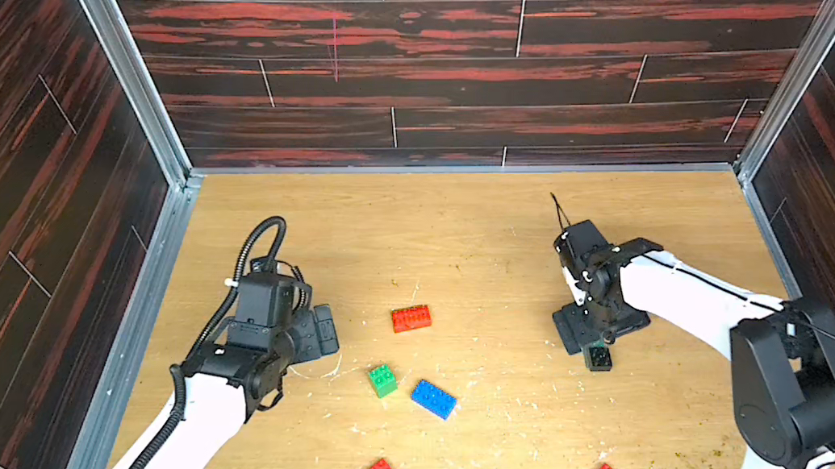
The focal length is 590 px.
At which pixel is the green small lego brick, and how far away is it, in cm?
(384, 381), 89.8 cm
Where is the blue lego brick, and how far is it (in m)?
(442, 404), 0.894 m
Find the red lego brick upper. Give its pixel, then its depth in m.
(403, 319), 0.986 m
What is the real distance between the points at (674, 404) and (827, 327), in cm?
44.3
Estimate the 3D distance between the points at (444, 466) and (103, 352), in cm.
60.4
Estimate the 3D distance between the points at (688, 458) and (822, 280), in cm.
41.8
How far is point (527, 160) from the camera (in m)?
1.24
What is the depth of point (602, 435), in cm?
88.6
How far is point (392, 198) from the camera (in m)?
1.18
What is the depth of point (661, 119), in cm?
116.8
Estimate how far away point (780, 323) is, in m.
0.54
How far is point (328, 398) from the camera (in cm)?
92.3
